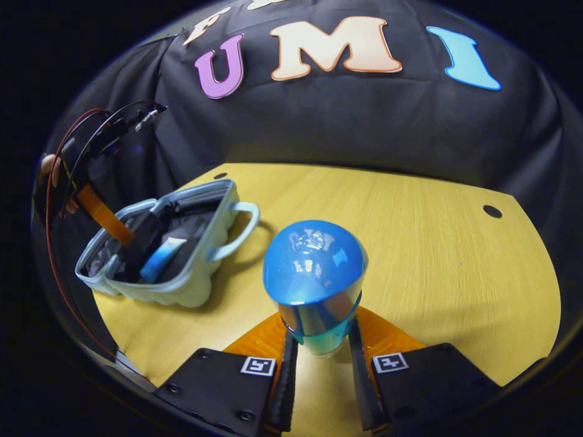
Question: Is pixel x=319, y=281 nearer than 0.12 meters to the camera or not?
Answer: yes

Question: Is the bottle @ x=313, y=282 nearer than 0.028 meters to the camera or not?
Answer: no

Question: Is the table @ x=432, y=243 nearer than 0.6 meters to the camera or not?
Answer: yes

Question: Is pixel x=475, y=151 nearer than 0.13 meters to the camera or not?
Answer: no

Question: Is pixel x=189, y=176 nearer than 1.7 meters to the camera or not?
Answer: yes

Question: Is pixel x=306, y=129 nearer than 1.1 meters to the camera or not?
Answer: yes

